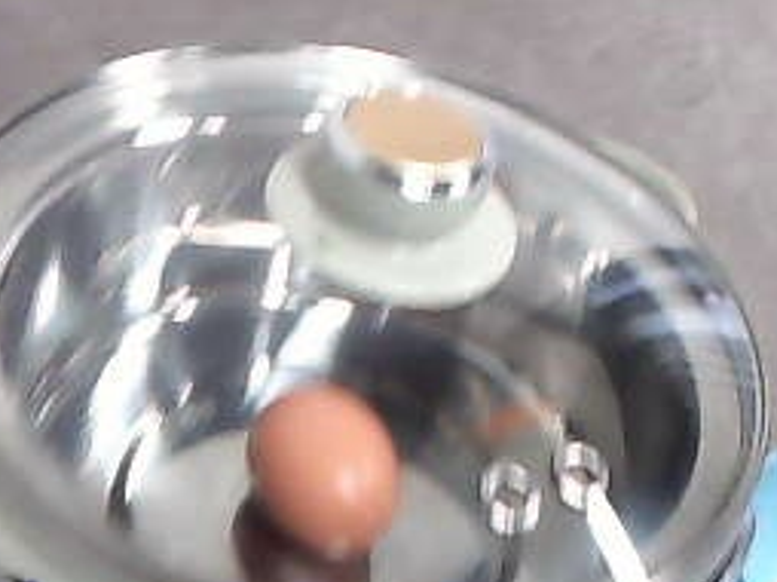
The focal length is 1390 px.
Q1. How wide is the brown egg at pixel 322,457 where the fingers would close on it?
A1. Roughly 5.3 centimetres.

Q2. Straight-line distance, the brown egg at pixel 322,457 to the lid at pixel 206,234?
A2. Roughly 9.1 centimetres.

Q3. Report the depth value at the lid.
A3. Roughly 46.2 centimetres.

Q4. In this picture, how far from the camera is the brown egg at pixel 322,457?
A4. Roughly 42.8 centimetres.

